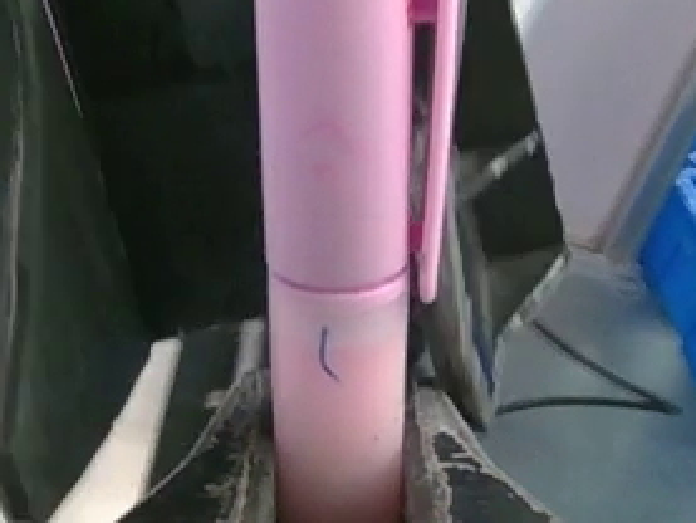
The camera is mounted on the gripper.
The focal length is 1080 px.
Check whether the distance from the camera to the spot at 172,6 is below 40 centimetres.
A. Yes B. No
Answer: A.
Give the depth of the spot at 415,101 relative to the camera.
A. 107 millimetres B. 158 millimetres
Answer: A.
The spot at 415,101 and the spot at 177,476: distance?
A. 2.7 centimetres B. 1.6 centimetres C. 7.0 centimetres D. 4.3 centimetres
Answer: D.
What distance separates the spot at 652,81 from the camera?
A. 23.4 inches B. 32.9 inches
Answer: B.
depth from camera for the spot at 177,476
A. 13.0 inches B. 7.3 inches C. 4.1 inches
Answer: C.
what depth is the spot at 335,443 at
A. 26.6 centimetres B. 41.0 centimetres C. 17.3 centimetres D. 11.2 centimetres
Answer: D.
